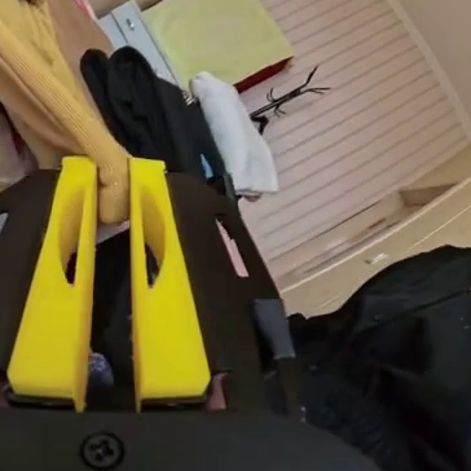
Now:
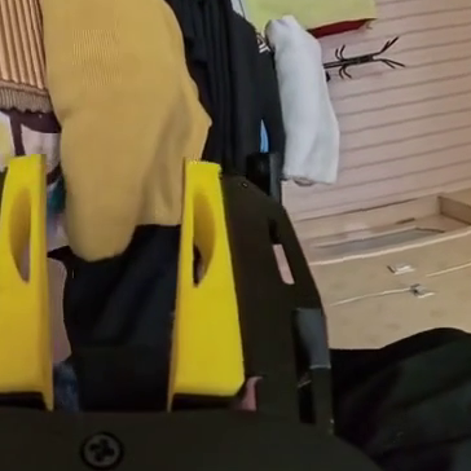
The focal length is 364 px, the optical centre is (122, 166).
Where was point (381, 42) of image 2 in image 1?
[304, 74]
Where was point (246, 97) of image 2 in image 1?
[181, 135]
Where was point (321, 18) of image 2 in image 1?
[245, 71]
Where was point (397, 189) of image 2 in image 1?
[360, 198]
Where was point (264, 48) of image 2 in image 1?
[191, 100]
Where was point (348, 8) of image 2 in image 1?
[267, 54]
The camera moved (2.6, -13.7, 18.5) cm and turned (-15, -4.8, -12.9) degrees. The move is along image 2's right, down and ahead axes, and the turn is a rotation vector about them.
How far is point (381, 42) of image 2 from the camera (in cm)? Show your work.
Match in image 1: (304, 74)
Lens distortion: too large to triangulate
Depth by eye ≈ 251.5 cm
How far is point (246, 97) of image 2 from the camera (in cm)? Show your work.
Match in image 1: (181, 135)
Lens distortion: too large to triangulate
Depth by eye ≈ 66.4 cm
